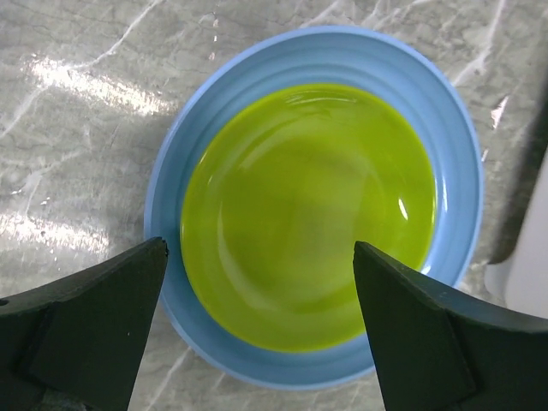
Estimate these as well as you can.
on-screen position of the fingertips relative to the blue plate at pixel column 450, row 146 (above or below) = below
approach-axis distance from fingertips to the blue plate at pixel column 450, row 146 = 8.2 centimeters
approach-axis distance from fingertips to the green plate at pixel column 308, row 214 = 3.9 centimeters
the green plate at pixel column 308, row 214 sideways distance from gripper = 2.6 centimeters right
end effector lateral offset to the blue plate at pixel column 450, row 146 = 11.6 centimeters right
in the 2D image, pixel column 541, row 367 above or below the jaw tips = below
